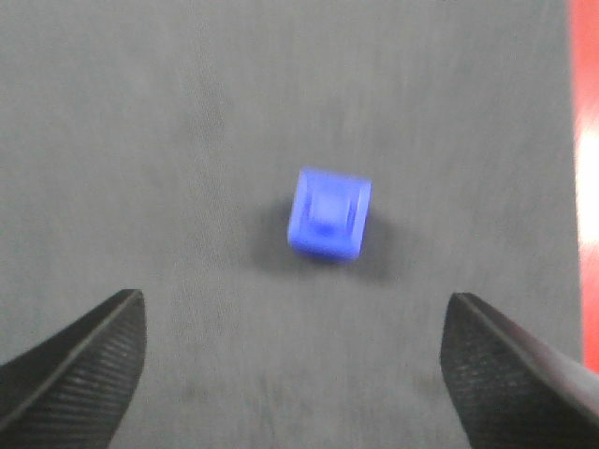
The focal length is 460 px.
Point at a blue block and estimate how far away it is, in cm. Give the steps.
Location: (329, 212)
Opposite edges: (292, 207), (365, 222)
Size in pixels = √((365 − 292)² + (222 − 207)²) = 75 px
Actual size ≈ 4.7 cm
Depth = focal length × actual size / size in pixels = 460 × 4.7 / 75 = 28.8 cm
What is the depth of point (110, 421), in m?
0.101
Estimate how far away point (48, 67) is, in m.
0.401
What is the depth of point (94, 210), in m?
0.373
